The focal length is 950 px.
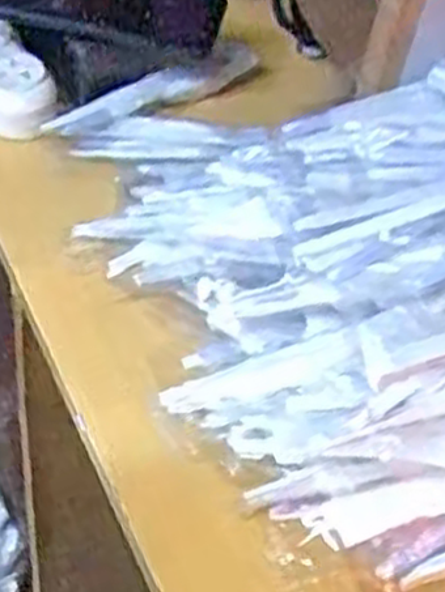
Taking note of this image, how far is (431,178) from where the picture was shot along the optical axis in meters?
0.499

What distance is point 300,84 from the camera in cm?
70.6

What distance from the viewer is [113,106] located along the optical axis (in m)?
0.642

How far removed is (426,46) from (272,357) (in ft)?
0.655

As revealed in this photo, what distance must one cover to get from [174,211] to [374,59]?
14.0 cm

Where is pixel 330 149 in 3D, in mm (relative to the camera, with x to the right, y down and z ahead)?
(57, -79, 537)

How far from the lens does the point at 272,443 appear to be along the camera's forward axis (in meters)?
0.451

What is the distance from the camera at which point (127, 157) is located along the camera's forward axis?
24.24 inches

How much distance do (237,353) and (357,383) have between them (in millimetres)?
81

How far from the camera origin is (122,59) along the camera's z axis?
647 mm

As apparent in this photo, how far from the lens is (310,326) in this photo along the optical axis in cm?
50.5

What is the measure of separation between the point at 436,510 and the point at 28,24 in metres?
0.414

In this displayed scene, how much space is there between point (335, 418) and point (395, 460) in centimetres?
3.4

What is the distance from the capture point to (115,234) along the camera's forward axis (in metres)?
0.564

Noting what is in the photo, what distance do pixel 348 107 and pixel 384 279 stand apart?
0.130 m

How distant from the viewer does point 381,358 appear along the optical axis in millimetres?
439

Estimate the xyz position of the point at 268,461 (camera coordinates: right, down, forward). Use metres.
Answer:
(0.021, 0.079, 0.448)

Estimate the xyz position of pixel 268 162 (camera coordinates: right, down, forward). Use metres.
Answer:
(0.025, -0.075, 0.558)
